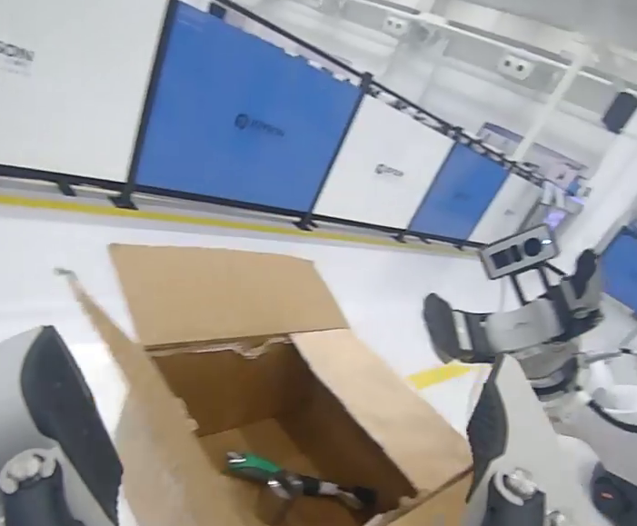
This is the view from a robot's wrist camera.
From the camera, how far is the cylinder at pixel <276, 504>?
Options: 0.42 metres | 0.89 metres | 1.86 metres
Answer: 0.42 metres
From the camera, how far is the box at pixel <223, 298>?
Options: 0.94 metres | 0.48 metres
Answer: 0.48 metres
From the camera, how far is the spot at <363, 2>?
Options: 10.46 metres | 6.49 metres
Answer: 6.49 metres
